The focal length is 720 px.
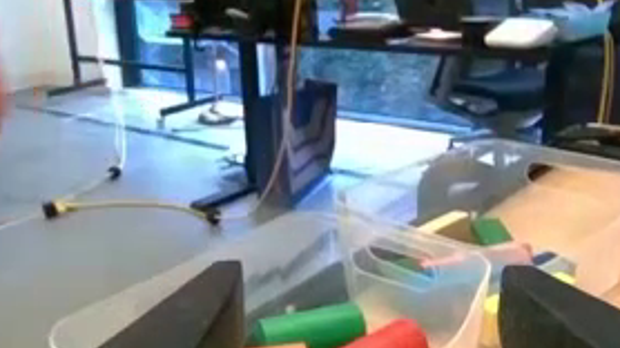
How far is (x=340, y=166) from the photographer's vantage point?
340.6cm

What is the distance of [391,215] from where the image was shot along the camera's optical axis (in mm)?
585

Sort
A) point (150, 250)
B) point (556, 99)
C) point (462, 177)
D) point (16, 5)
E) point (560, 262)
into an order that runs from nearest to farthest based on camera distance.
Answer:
point (560, 262) < point (462, 177) < point (556, 99) < point (150, 250) < point (16, 5)

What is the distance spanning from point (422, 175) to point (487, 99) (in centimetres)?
191.7

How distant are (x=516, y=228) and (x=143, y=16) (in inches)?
173.11

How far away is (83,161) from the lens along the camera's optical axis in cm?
377.1

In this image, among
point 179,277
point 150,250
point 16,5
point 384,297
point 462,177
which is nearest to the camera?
point 179,277

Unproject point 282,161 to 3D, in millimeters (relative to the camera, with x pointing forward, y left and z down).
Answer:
(3020, 119, -51)

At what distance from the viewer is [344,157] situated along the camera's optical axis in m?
3.467

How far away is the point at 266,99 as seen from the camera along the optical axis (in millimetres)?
3112

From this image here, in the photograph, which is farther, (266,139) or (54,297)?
(266,139)

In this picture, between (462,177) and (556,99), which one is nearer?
(462,177)

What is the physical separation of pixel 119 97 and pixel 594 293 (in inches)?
183.25

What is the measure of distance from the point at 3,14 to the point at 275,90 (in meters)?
2.495

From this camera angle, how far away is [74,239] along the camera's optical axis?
9.201 feet

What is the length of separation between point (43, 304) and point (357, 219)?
211.3cm

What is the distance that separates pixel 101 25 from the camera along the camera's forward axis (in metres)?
4.932

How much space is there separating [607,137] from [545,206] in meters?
0.206

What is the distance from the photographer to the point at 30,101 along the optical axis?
5.009m

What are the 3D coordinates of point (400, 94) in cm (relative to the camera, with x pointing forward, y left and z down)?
(350.1, -43.2, -38.1)

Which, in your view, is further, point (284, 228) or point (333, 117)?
point (333, 117)

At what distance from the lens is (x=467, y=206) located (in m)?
0.657

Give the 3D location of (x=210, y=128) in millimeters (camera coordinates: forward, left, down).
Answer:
(4176, 578, -264)
